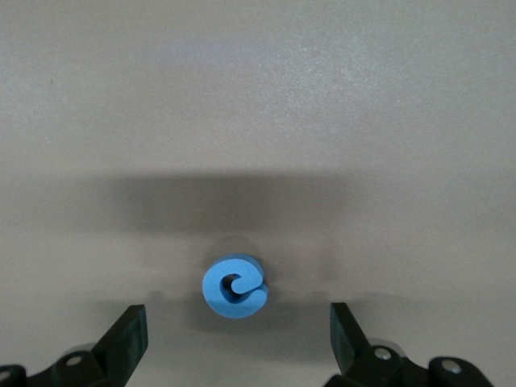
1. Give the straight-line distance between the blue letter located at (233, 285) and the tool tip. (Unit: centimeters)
1.6
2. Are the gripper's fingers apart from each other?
Yes, they are apart.
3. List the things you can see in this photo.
A blue curled letter-like piece, two black gripper fingers, a pale grey surface.
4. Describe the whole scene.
A small blue piece with a curled shape, like a letter, sits on a plain pale grey surface. Two black gripper fingers with metal screws reach in from the bottom corners, one on each side of it. Soft shadows fall across the surface, and the rest of it is empty.
